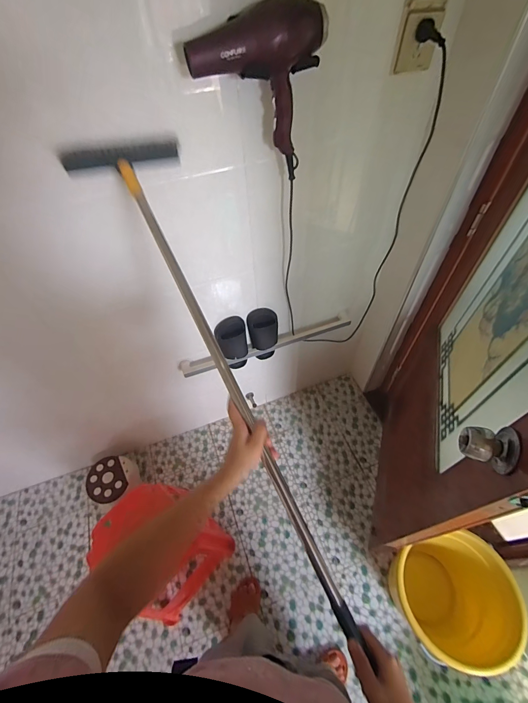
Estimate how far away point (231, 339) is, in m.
1.101
